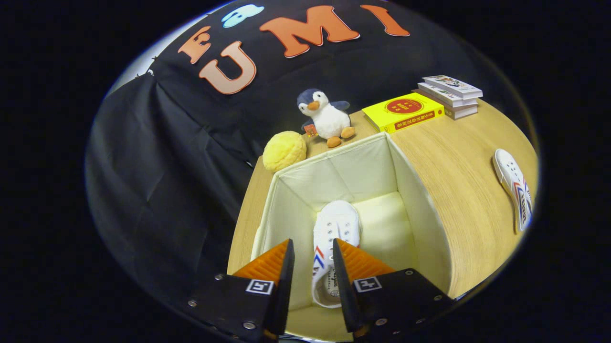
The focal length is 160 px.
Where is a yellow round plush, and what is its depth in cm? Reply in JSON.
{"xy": [285, 148], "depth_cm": 47.8}
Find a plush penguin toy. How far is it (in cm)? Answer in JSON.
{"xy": [330, 119], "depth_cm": 45.7}
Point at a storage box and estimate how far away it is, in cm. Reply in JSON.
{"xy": [361, 174], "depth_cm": 25.1}
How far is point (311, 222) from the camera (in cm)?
31.1
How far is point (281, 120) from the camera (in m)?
0.750
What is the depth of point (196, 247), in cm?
60.9
